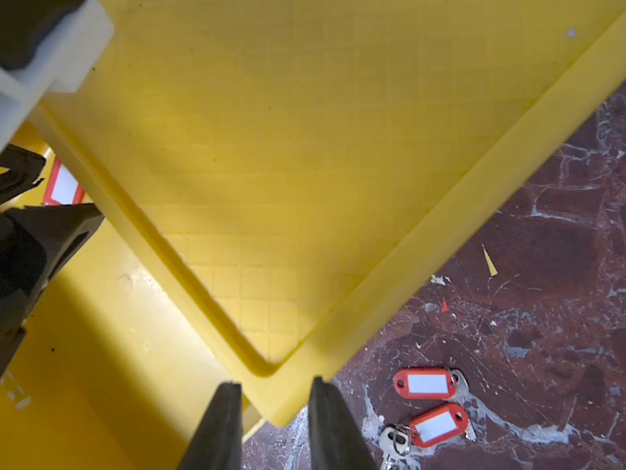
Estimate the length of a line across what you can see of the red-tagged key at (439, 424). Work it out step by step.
Physical size ≈ 4.8 cm
Endpoints: (411, 436), (466, 413)
Apparent size = √((466 - 411)² + (436 - 413)²) = 60 px
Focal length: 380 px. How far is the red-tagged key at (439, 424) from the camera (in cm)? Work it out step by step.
Distance from the camera = focal length × physical size / apparent size = 380 × 4.8 / 60 = 30.4 cm
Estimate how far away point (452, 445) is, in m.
0.31
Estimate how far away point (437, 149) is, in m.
0.12
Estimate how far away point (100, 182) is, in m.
0.14
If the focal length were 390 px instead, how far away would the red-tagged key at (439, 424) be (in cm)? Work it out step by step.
Distance from the camera = focal length × physical size / apparent size = 390 × 4.8 / 60 = 31.2 cm
